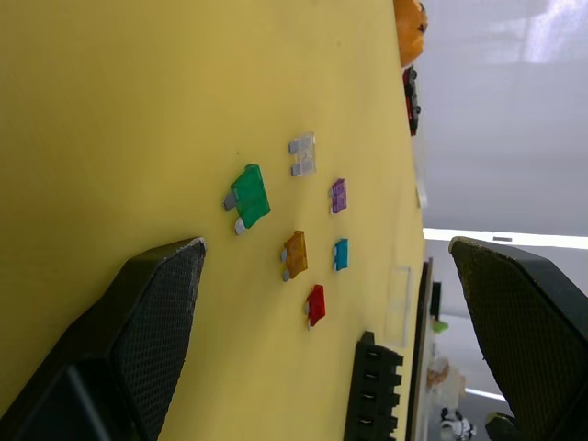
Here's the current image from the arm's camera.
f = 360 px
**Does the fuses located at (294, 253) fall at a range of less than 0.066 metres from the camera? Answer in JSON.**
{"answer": false}

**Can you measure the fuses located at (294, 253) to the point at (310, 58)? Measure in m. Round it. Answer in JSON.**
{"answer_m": 0.09}

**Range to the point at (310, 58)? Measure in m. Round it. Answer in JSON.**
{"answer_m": 0.17}

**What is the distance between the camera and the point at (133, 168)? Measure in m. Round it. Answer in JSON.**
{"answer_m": 0.08}

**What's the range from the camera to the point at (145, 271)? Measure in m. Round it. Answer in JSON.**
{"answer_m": 0.07}

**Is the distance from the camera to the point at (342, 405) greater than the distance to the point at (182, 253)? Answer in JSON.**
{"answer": true}

